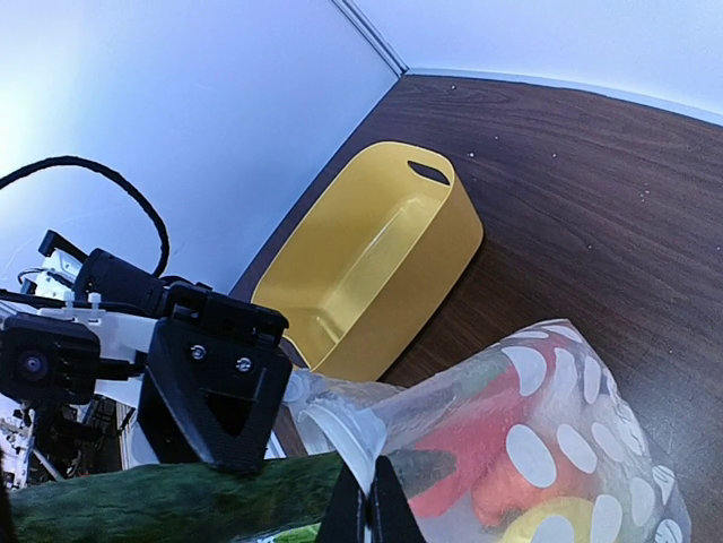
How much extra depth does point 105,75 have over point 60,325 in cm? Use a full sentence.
The camera's distance to point 105,75 is greater than its distance to point 60,325 by 43.7 cm.
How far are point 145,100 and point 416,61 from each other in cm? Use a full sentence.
Measured point to point, point 145,100 and point 416,61 are 60.6 cm apart.
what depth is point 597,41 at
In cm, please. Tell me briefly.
The camera's distance to point 597,41 comes out to 39.8 cm.
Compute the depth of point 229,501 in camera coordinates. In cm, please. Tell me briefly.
The depth at point 229,501 is 9.8 cm.
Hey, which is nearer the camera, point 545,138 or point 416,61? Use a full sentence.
Comparing how far point 545,138 and point 416,61 are from the camera, the nearer is point 545,138.
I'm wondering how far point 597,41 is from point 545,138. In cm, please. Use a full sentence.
In the real scene, point 545,138 and point 597,41 are separated by 16.8 cm, point to point.
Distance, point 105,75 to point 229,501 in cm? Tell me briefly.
The estimated distance from point 229,501 to point 105,75 is 79.8 cm.
